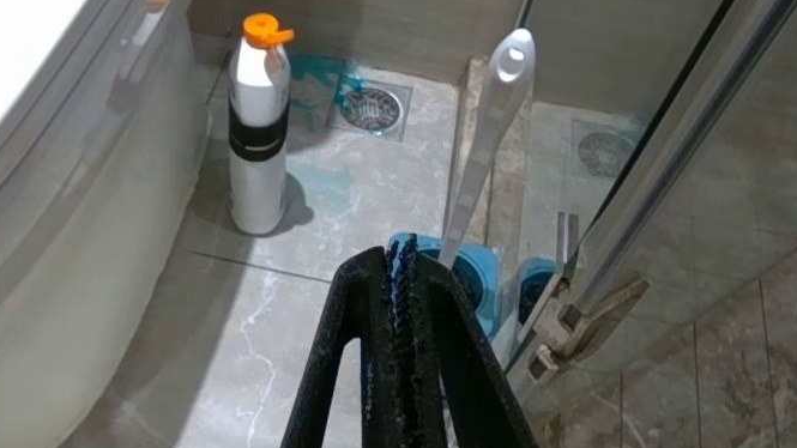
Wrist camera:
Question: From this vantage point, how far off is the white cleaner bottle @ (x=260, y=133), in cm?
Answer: 70.0

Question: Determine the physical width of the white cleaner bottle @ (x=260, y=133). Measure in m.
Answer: 0.054

